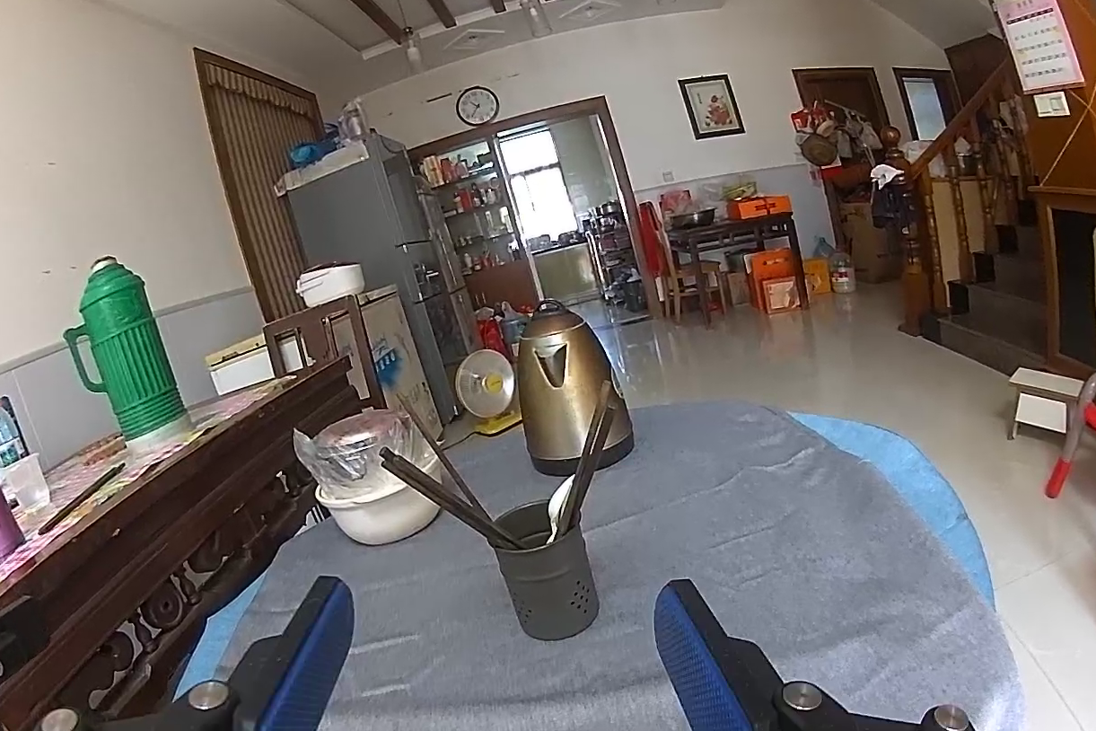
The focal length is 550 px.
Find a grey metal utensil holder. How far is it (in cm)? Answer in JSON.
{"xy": [547, 580], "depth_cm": 42.6}
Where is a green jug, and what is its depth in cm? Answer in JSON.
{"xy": [123, 333], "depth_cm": 70.3}
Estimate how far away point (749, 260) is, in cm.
373.0
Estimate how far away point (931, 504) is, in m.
0.414
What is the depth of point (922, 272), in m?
2.287
